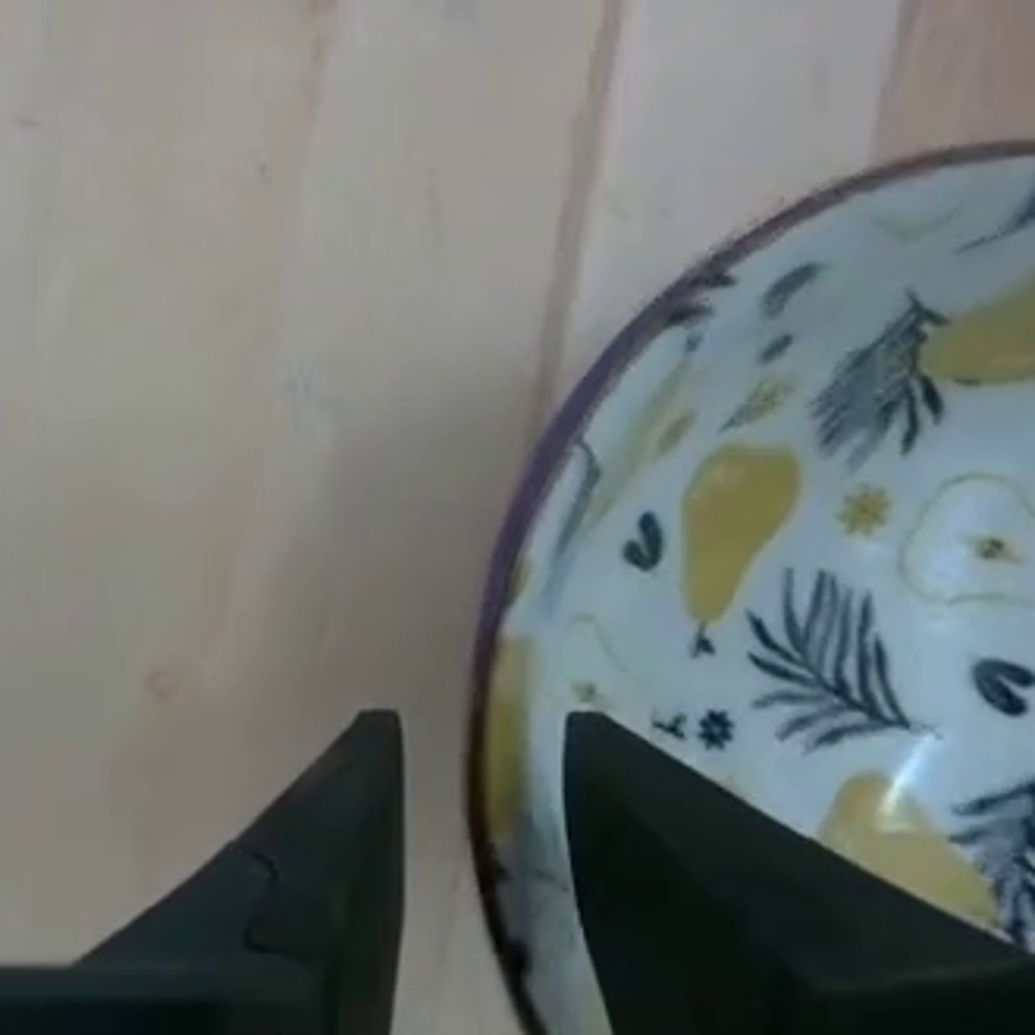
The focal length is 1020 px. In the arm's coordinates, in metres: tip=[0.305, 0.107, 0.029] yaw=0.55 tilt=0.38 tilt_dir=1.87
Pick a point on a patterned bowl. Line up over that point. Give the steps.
Patterned bowl: at (1011, 597)
Spot straight below the gripper: (430, 696)
Offset right in the image ≈ 0.075 m
Offset up in the image ≈ 0.016 m
Image right, in the arm's axes = (cos(yaw), sin(yaw)) = (cos(0.55), sin(0.55)) = (0.853, 0.523)
Image up, in the arm's axes = (-sin(yaw), cos(yaw)) = (-0.523, 0.853)
Move = offset right × image right + offset up × image up = 0.075 × (0.853, 0.523) + 0.016 × (-0.523, 0.853) = (0.056, 0.053) m
New position = tip + move = (0.305, 0.107) + (0.056, 0.053) = (0.361, 0.160) m
Length of the move = √(0.056² + 0.053²) = 0.077 m
Lined up to begin with (within 0.02 m)? 0.077 ≥ 0.02, so no
